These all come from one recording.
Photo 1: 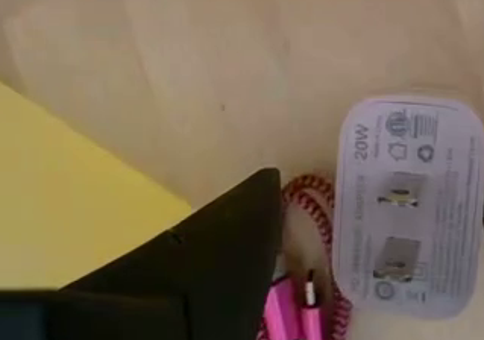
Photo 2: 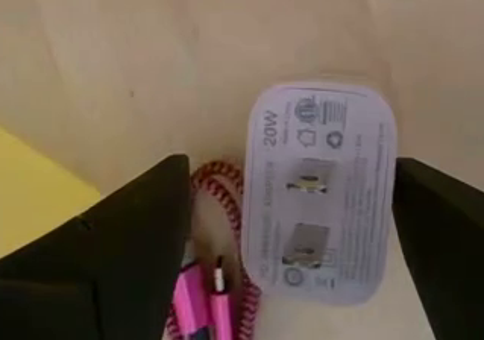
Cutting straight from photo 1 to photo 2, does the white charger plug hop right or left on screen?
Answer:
Left.
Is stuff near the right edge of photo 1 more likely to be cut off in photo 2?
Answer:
No.
